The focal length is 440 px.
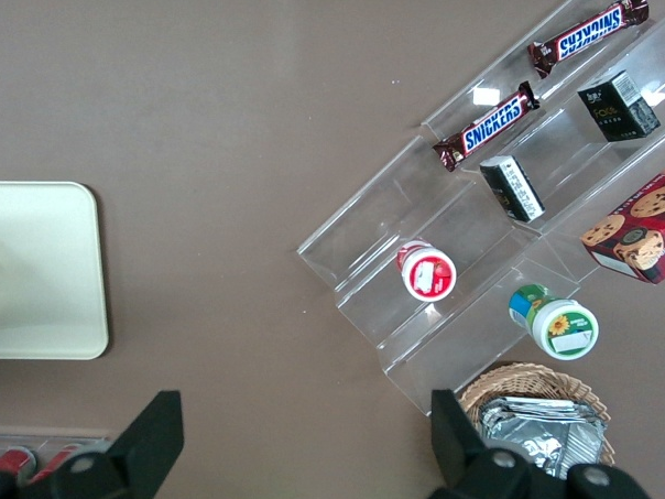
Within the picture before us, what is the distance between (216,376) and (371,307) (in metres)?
0.250

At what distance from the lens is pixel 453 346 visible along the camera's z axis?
52.2 cm

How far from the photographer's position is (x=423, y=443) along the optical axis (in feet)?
2.205

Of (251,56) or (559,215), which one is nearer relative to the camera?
(559,215)

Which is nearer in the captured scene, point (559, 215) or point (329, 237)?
point (559, 215)

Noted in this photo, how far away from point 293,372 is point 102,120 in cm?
43.1

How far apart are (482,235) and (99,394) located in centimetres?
59.7

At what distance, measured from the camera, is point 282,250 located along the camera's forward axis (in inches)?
23.82

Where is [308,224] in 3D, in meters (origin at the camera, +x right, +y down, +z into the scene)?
(-0.032, -0.035, 0.597)

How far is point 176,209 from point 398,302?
0.326m

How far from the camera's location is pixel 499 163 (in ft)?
1.408

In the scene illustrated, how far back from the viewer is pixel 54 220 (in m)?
0.606

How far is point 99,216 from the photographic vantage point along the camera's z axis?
1.982ft

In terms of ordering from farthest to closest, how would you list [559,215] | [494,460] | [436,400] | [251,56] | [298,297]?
[298,297]
[251,56]
[559,215]
[436,400]
[494,460]

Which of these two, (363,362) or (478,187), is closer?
(478,187)

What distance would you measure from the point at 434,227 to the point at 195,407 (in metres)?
0.435

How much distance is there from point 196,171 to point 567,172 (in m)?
0.493

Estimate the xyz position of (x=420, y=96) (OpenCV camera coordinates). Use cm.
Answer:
(11.4, -19.9, 56.5)

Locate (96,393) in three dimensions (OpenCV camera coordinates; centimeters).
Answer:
(-34.6, 21.1, 65.2)

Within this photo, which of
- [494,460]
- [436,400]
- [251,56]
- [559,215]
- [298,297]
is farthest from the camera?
[298,297]

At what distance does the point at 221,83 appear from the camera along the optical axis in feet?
1.860

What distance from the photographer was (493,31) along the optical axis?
551mm

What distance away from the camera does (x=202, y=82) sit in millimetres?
568
